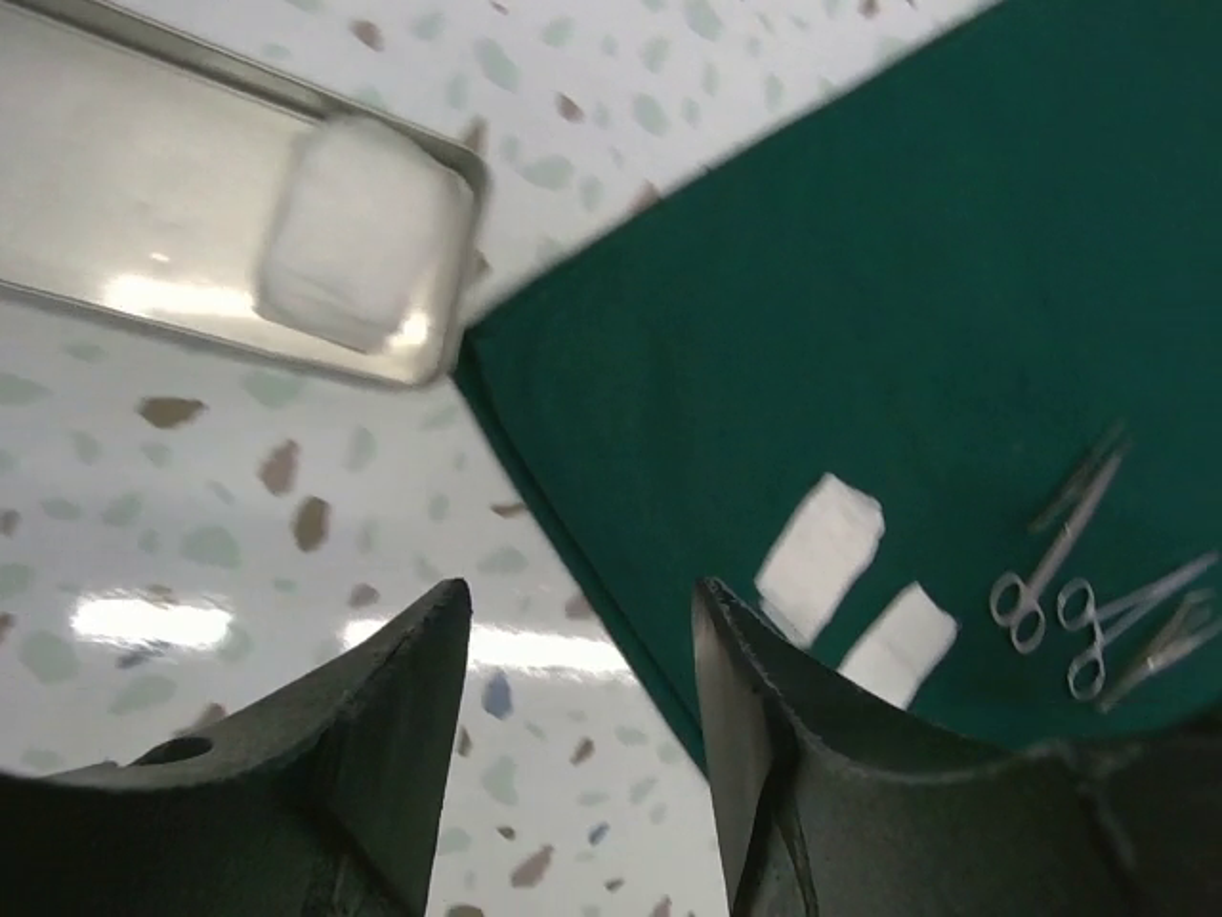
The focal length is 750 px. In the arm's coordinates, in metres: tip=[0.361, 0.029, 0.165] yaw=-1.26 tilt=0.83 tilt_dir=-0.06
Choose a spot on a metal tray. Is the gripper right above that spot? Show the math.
Metal tray: at (146, 142)
Spot straight below the gripper: (449, 493)
Gap right in the image ≈ -0.097 m
Gap up in the image ≈ 0.122 m
Image right, in the arm's axes = (cos(yaw), sin(yaw)) = (cos(-1.26), sin(-1.26)) = (0.306, -0.952)
Image up, in the arm's axes = (-sin(yaw), cos(yaw)) = (0.952, 0.306)
Move = gap right × image right + gap up × image up = -0.097 × (0.306, -0.952) + 0.122 × (0.952, 0.306) = (0.086, 0.130) m
Goal = tip + move = (0.361, 0.029) + (0.086, 0.130) = (0.447, 0.159) m
Length of the move = √(0.086² + 0.130²) = 0.156 m
Lined up (within 0.02 m)? 0.156 ≥ 0.02, so no
